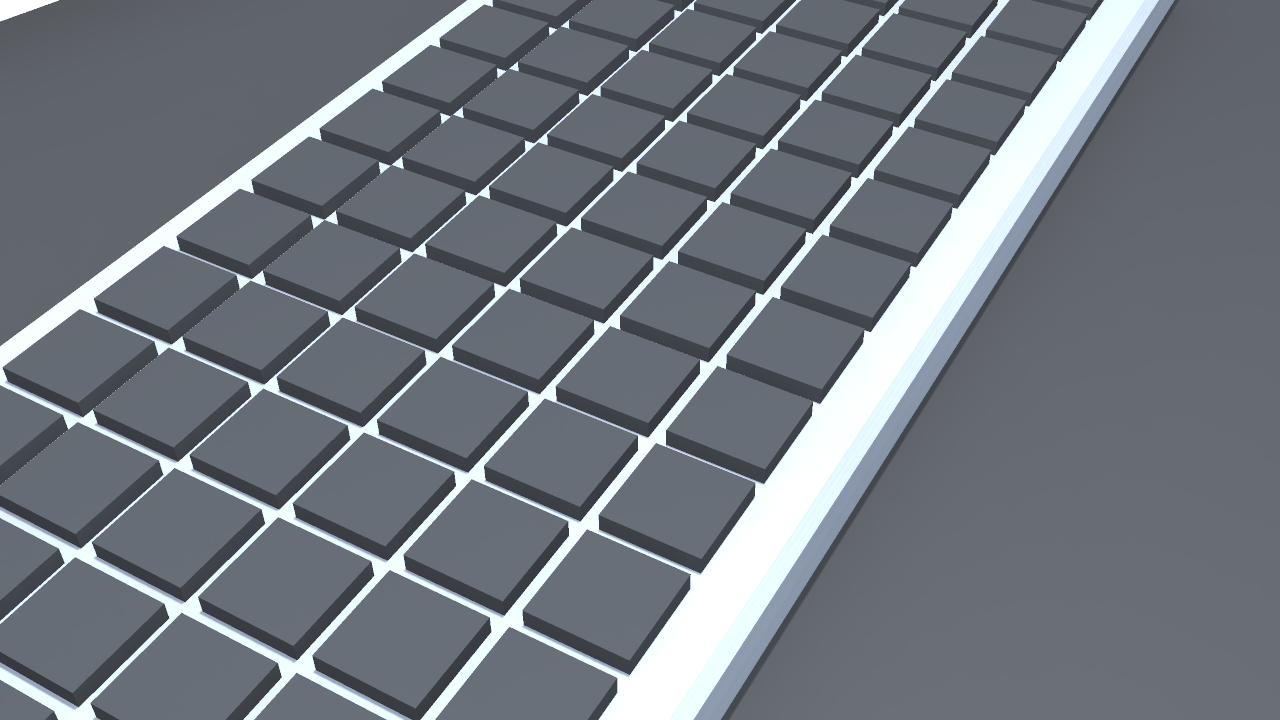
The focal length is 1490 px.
[request] From this vantage point, how far off is the spot at 302,648? A rough figure will do.
[reply] ~0.19 m.
[request] What's the front-to-back distance from the spot at 208,626 to the spot at 522,45, relative to the camera? A rough figure will do.
[reply] ~0.11 m.
[request] Checking: how far is the spot at 1085,163 from my camera right now? A rough figure will do.
[reply] ~0.30 m.
